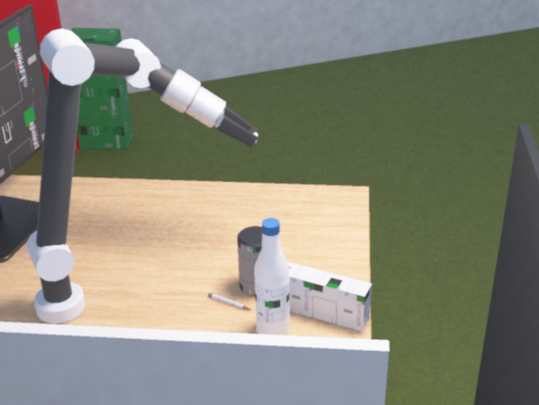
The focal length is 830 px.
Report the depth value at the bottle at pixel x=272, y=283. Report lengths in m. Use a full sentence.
The depth of the bottle at pixel x=272, y=283 is 1.41 m.
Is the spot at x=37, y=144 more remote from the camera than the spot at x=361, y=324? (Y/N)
Y
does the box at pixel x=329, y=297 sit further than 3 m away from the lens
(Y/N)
N
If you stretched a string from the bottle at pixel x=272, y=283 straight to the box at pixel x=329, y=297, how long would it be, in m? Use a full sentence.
The straight-line distance between the bottle at pixel x=272, y=283 and the box at pixel x=329, y=297 is 0.13 m.
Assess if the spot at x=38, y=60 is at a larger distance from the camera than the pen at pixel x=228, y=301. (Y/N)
Y
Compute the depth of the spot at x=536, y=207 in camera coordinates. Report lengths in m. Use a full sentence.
The spot at x=536, y=207 sits 1.61 m from the camera.
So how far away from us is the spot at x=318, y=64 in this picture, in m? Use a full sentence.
Relative to the camera, the spot at x=318, y=64 sits at a depth of 4.70 m.
